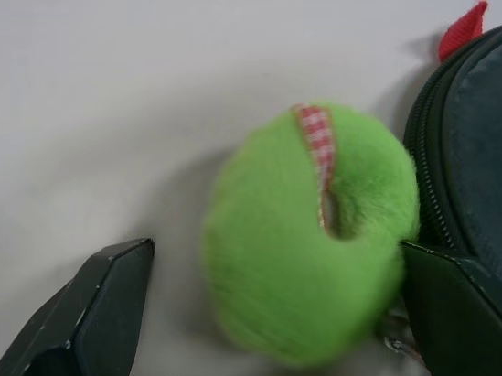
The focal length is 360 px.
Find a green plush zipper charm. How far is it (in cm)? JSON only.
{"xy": [302, 284], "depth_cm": 8.0}
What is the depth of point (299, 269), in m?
0.080
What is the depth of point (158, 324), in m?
0.098
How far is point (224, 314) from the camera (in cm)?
8.1
